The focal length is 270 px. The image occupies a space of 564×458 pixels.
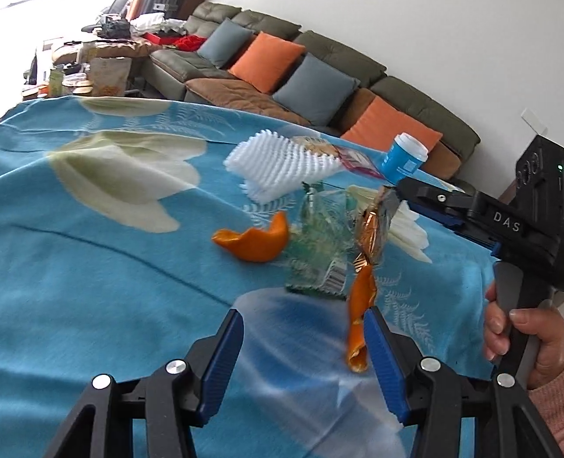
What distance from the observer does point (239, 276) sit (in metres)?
0.165

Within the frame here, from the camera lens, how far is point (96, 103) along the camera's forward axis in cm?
21.7

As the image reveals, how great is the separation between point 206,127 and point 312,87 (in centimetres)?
130.2

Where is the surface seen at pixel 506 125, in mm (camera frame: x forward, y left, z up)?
(1080, -1294, 644)

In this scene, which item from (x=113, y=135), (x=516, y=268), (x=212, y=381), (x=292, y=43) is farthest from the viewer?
(x=292, y=43)

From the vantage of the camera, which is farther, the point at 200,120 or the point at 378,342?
the point at 200,120

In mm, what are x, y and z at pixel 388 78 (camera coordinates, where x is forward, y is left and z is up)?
(1339, -608, 916)

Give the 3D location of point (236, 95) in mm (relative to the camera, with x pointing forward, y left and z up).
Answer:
(1289, 251, 704)

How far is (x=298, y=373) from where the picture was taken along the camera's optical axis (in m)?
0.134

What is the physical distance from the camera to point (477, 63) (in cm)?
105.1

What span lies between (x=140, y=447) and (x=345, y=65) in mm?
1738

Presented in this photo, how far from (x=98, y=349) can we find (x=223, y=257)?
0.096m

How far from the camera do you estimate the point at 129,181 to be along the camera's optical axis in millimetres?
159

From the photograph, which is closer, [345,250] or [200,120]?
[345,250]

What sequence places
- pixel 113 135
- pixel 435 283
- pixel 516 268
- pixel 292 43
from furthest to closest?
pixel 292 43 > pixel 435 283 > pixel 113 135 > pixel 516 268

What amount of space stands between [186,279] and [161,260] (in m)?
0.019

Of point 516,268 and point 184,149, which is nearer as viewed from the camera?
point 516,268

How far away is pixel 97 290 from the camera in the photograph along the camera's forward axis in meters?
0.111

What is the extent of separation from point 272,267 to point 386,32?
1.855m

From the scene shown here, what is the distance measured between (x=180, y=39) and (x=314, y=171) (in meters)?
2.343

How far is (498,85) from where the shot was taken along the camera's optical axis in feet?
3.360

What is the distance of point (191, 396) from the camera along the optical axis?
6.5 centimetres

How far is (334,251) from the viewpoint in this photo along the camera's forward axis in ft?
0.643
